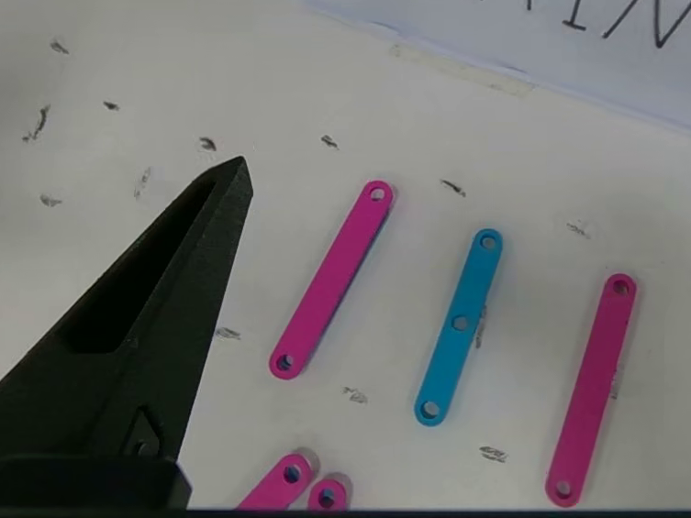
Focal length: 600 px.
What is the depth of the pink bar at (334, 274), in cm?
35.2
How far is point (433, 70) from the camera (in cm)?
41.2
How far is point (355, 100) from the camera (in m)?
0.410
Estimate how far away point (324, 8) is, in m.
0.435
